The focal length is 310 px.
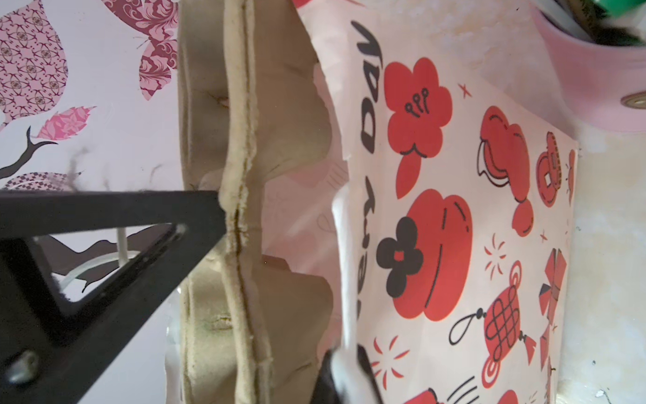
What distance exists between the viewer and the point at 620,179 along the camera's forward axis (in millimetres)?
233

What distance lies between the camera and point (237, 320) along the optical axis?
100mm

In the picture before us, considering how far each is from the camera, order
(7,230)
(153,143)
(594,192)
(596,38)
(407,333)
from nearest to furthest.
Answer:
(7,230), (407,333), (596,38), (594,192), (153,143)

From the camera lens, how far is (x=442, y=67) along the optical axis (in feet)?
0.42

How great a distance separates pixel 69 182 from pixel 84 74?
0.526 feet

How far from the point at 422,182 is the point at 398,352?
0.197ft

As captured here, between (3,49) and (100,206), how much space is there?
54.2 centimetres

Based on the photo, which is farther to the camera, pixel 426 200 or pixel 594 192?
pixel 594 192

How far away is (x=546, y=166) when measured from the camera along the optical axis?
7.71 inches

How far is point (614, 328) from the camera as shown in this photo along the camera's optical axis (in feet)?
0.77

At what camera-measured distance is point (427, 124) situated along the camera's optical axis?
12.0cm

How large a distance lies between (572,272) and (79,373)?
0.32 meters

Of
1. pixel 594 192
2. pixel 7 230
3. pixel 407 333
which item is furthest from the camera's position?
pixel 594 192

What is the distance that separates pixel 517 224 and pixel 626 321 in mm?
156

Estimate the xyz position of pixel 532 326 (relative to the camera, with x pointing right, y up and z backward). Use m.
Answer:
(0.137, -0.076, -0.198)

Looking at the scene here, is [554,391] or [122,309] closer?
[122,309]

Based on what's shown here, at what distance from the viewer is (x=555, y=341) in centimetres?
23.9

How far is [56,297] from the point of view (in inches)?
3.94

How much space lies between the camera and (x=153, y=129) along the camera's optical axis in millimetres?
583

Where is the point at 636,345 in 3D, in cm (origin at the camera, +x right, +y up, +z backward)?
(23.8, -10.1, -22.5)

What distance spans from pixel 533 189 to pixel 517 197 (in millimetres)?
25

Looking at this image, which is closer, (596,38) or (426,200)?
(426,200)

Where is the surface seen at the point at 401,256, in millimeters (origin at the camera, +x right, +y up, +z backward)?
(29, -18, -115)
